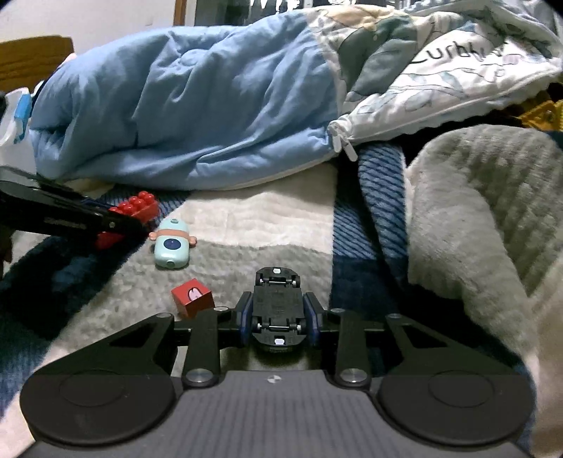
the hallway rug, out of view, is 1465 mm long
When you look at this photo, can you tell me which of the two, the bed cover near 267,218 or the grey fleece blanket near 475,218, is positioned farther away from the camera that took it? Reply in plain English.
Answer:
The bed cover, it's more distant.
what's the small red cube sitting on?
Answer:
it's sitting on a striped blanket.
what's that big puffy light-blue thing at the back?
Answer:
a folded quilt
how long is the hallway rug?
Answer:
the hallway rug is 1465 mm long.
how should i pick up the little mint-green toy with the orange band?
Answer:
grip it gently around its sides and lift it straight up so it doesn't snag on the fabric.
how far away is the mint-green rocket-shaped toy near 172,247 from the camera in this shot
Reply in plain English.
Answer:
Close to 0.203m.
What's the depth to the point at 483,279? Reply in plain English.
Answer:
It's about 0.089m away.
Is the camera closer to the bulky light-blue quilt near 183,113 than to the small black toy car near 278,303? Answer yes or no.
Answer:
no
